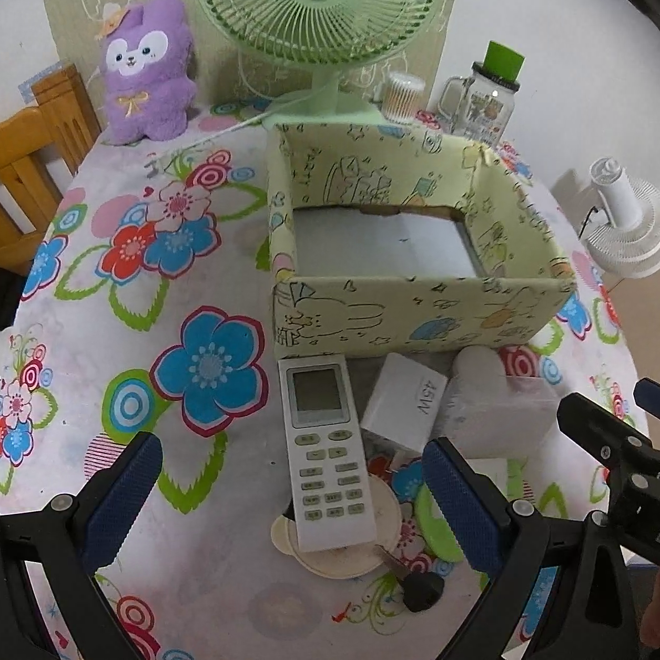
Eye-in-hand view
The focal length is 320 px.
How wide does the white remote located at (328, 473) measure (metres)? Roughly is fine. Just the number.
0.04
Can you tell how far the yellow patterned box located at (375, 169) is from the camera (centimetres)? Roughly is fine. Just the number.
23
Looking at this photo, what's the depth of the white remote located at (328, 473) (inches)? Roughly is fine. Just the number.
7
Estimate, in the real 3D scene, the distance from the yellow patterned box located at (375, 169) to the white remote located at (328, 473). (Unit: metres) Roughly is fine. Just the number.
0.23
